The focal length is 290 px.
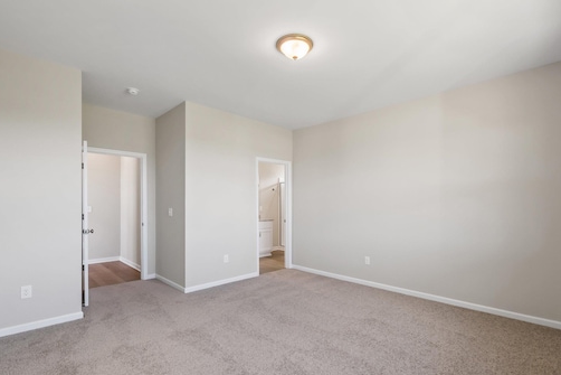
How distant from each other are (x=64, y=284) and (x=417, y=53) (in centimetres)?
417

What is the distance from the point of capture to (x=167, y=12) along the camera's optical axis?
7.42ft

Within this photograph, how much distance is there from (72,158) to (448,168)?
4254 mm

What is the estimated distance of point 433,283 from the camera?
11.6ft

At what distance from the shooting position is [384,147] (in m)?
4.16

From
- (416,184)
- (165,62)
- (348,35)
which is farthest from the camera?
(416,184)

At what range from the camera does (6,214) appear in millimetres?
2778

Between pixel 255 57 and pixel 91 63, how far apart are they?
1663mm

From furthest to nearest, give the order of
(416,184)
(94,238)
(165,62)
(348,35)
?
(94,238) > (416,184) > (165,62) > (348,35)

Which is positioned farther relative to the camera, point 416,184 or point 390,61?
point 416,184

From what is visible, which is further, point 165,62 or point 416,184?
point 416,184

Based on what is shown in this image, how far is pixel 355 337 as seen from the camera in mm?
2569

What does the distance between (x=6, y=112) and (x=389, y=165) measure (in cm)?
430

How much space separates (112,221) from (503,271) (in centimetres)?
694

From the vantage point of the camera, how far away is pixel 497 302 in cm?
300

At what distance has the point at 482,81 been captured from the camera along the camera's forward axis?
326cm

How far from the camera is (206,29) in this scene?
8.06 ft

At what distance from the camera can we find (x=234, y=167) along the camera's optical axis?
4.68 metres

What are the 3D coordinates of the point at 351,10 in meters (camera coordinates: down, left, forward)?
(-1.28, -0.53, 2.17)

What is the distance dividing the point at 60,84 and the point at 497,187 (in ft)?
15.6

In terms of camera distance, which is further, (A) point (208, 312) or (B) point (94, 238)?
(B) point (94, 238)

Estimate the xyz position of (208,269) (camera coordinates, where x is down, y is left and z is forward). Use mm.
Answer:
(1214, 1049, 4257)

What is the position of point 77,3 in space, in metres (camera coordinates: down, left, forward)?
(-1.29, 1.43, 2.20)
